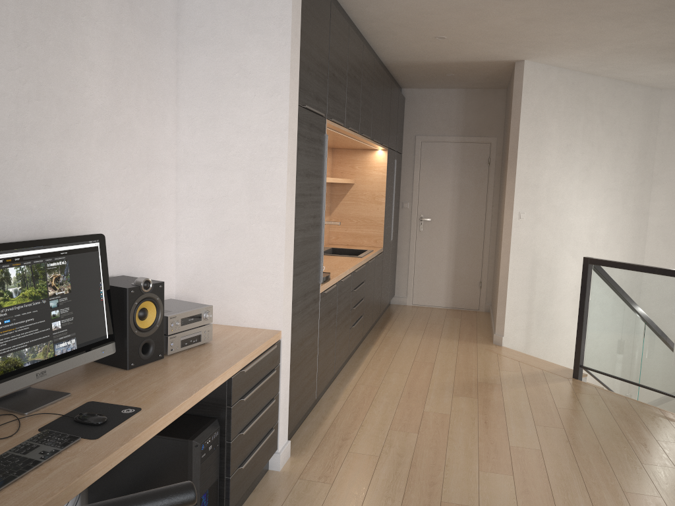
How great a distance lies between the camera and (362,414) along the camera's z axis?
152 inches

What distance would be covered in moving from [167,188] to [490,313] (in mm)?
4801

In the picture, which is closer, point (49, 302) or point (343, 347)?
point (49, 302)

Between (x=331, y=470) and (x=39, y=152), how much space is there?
2086mm

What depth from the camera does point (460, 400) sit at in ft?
13.7

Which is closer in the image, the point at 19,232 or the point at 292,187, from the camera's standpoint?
the point at 19,232

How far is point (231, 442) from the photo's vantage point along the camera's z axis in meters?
2.42

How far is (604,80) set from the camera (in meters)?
6.00

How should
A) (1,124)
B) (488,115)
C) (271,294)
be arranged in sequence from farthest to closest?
(488,115)
(271,294)
(1,124)

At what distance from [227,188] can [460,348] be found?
3345 mm

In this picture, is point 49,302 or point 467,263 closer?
point 49,302

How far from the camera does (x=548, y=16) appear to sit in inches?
158

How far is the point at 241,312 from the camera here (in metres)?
3.02

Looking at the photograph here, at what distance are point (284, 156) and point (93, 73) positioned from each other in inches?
36.7

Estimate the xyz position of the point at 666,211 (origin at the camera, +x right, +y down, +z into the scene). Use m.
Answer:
(3.75, -0.47, 6.67)

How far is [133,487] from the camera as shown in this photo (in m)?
2.28

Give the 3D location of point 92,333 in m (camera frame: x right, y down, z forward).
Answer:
(-0.89, 0.29, 2.14)

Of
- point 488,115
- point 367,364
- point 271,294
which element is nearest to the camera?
point 271,294

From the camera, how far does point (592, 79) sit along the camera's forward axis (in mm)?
5894

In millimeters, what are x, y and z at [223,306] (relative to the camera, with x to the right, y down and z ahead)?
(-592, 276, 3042)

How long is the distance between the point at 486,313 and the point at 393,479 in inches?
175

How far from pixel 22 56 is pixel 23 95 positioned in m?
0.13

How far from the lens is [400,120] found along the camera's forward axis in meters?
6.90
